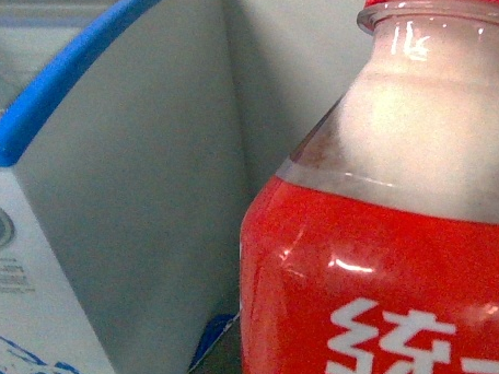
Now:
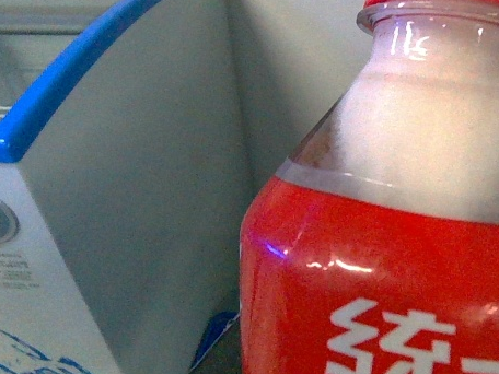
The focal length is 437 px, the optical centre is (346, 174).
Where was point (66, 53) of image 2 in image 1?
[63, 54]
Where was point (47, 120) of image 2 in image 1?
[42, 123]
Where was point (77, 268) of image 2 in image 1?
[73, 271]
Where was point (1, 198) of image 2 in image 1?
out of view
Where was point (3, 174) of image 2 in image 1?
out of view
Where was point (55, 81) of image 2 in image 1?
[50, 84]
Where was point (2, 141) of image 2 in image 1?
out of view
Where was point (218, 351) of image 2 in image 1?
on the gripper
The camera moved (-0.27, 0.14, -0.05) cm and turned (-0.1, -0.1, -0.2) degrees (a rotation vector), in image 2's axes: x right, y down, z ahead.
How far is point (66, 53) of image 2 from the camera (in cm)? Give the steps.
Match in image 1: (63, 54)
Lens distortion: small
Corrected for the turn = (63, 54) rotated by (0.1, 0.1, 0.2) degrees = (64, 52)
Shift in x = 64 - 66 = -2 px, too small to triangulate
Depth ≈ 39.6 cm
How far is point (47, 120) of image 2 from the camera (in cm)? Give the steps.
Match in image 1: (42, 123)
Lens distortion: small
Corrected for the turn = (42, 123) rotated by (0.1, 0.1, 0.2) degrees = (43, 121)
Shift in x = 43 - 47 = -4 px, too small to triangulate
Depth ≈ 36.1 cm
